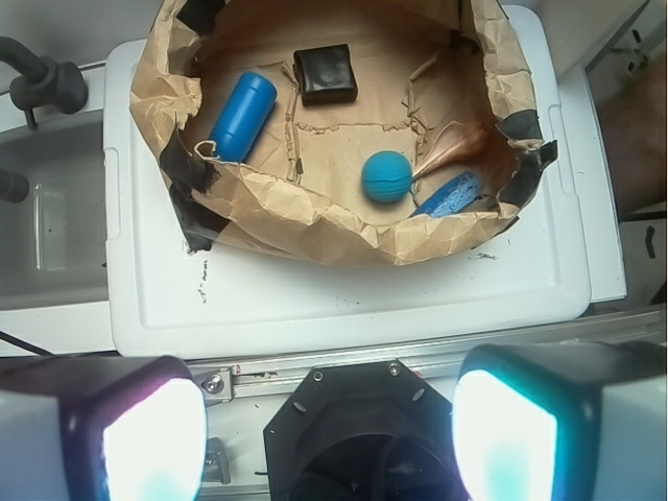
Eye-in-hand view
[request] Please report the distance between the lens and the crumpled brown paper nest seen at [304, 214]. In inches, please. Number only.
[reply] 7.7
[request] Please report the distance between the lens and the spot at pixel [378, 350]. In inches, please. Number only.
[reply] 11.7
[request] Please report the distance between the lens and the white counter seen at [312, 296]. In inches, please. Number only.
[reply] 11.8
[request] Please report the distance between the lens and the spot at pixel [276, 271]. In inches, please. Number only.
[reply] 11.9
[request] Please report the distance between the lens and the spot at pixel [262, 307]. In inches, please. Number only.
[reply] 11.8
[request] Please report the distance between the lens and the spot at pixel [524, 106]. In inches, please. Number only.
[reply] 7.7
